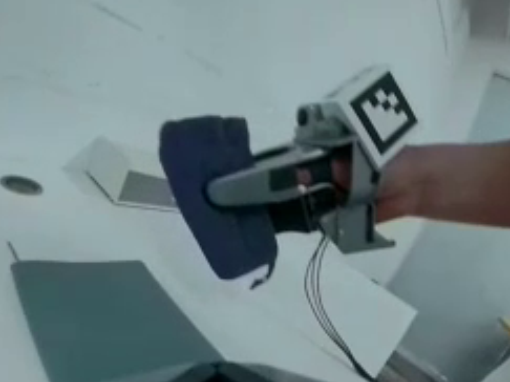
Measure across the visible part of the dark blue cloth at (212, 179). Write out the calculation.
Real span ≈ 13.5 cm
Edges: (197, 119), (238, 275)
Span in the image = sqrt((238 - 197)^2 + (275 - 119)^2) = 161 px
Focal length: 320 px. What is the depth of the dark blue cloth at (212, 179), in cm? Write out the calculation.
Distance = focal length * real span / span in the image = 320 * 13.5 / 161 = 26.8 cm
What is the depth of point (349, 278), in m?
0.774
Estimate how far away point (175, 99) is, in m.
0.701
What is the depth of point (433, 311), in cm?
249.7
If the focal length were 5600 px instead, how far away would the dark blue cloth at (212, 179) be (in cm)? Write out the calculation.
Distance = focal length * real span / span in the image = 5600 * 13.5 / 161 = 469.6 cm
